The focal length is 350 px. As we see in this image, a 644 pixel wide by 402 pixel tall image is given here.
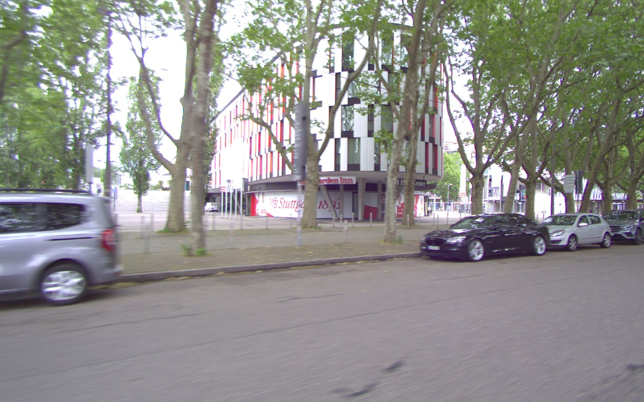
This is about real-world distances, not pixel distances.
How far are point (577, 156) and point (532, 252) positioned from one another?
1409 inches

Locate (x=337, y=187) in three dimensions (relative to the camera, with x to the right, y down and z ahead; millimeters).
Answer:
(1896, -1621, 42329)

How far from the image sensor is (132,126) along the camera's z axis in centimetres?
6052

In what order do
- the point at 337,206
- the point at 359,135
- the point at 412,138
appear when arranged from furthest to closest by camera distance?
the point at 337,206
the point at 359,135
the point at 412,138

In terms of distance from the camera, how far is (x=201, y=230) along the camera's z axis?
10.3 meters

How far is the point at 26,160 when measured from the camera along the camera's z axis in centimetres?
4689

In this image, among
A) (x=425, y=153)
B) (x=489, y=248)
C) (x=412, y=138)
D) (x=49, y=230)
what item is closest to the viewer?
(x=49, y=230)

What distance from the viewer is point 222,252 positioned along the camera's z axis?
1015 centimetres

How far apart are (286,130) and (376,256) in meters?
27.9

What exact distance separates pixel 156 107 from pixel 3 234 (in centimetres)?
1135

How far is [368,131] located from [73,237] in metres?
28.8

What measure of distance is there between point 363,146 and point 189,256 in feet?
81.4

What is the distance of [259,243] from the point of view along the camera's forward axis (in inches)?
486

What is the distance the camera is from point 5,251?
5.38 meters

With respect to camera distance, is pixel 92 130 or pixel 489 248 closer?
pixel 489 248

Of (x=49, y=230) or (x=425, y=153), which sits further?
(x=425, y=153)

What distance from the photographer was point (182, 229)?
1632cm

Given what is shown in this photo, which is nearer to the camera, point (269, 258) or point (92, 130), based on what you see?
point (269, 258)

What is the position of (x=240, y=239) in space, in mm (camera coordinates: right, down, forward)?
(-3137, 1440, 13502)

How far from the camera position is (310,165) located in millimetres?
19837

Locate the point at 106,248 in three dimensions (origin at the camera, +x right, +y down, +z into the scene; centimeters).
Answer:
(-369, 79, 603)

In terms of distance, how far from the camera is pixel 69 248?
5.76 metres

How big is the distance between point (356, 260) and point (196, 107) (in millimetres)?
6170
